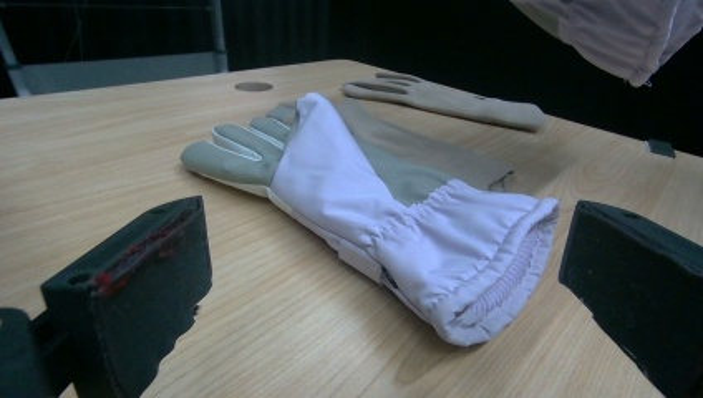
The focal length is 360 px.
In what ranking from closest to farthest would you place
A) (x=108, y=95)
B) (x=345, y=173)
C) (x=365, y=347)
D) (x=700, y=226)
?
(x=365, y=347), (x=345, y=173), (x=700, y=226), (x=108, y=95)

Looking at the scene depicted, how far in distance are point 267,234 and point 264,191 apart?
0.093 feet

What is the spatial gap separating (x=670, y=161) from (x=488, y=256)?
33.9cm

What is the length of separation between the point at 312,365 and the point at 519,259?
10.2 cm

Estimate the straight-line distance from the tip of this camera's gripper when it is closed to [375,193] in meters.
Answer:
0.078

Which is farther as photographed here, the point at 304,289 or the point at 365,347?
the point at 304,289

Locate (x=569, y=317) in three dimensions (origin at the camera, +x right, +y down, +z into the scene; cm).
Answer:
(10.6, 5.8, 17.4)

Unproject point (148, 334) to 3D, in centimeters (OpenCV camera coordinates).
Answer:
(-3.6, 2.4, 6.3)

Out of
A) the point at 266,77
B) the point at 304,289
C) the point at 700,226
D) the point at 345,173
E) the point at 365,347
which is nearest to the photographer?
the point at 365,347

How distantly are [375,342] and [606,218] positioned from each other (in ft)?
0.344

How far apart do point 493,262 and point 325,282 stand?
3.20 inches

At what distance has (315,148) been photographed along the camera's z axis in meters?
0.218

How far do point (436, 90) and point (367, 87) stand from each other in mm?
96

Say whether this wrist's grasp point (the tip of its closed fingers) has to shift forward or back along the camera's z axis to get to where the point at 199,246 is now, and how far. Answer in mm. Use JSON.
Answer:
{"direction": "back", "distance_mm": 34}

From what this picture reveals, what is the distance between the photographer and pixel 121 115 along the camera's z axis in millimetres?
357

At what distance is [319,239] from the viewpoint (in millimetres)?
212

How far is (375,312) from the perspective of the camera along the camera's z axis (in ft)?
0.552

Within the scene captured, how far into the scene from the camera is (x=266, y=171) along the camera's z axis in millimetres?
224

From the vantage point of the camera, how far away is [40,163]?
0.860 ft

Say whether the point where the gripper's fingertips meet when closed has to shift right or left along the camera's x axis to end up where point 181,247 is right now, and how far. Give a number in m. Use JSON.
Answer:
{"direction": "left", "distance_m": 0.044}

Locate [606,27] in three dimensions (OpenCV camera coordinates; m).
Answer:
(0.141, -0.095, 0.197)

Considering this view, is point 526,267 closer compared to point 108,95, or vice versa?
point 526,267

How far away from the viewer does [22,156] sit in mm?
270

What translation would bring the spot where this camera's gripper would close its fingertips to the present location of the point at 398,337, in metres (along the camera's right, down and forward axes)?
(0.011, 0.053, 0.044)

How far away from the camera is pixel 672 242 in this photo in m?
0.069

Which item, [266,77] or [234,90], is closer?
[234,90]

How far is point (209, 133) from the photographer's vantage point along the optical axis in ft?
1.093
